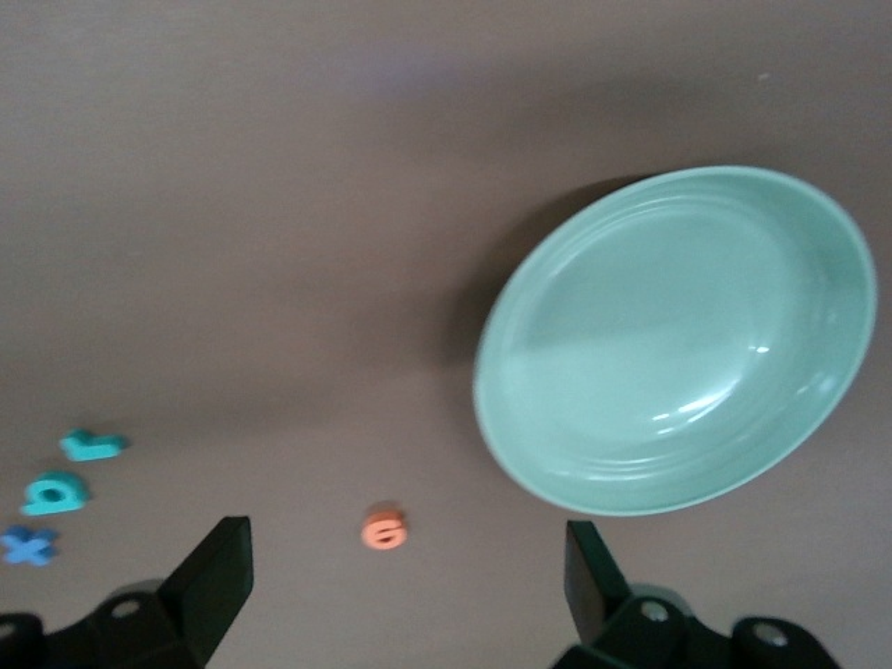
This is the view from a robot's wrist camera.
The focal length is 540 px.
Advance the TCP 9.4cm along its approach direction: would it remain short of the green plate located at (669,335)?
yes
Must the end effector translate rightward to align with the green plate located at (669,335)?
yes
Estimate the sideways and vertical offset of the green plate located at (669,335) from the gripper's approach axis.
right 12.7cm, up 4.6cm
